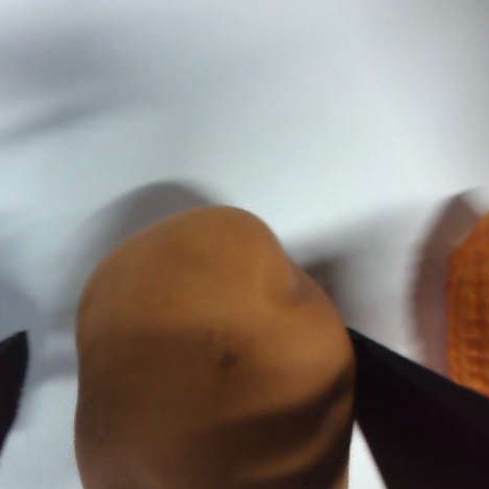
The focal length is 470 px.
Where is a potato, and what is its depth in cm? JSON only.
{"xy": [215, 354], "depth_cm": 9.1}
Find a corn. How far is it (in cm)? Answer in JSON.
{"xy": [478, 283], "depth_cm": 13.9}
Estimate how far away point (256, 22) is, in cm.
15.7
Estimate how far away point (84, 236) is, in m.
0.157
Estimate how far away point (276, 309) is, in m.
0.096
